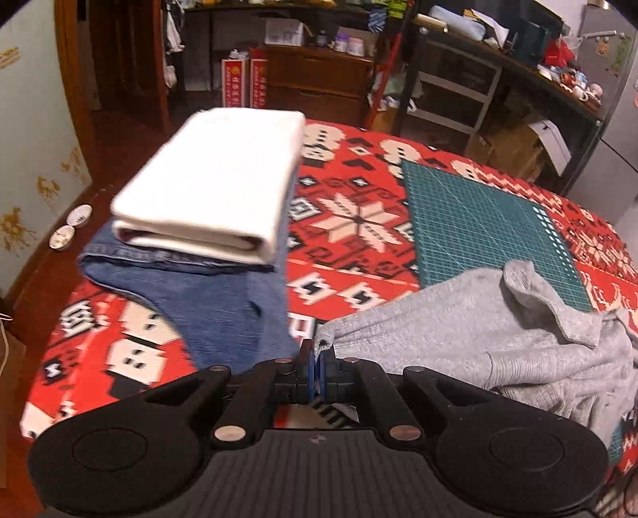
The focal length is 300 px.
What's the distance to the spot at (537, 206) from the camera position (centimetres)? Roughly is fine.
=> ~43cm.
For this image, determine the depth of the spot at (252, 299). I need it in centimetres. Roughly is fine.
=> ~22cm.
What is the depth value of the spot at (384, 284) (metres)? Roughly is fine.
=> ~0.27m.
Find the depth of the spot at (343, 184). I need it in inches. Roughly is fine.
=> ~14in.
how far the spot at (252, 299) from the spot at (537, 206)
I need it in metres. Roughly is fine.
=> ~0.52m.
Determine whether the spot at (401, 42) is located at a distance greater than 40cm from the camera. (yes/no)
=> Yes.
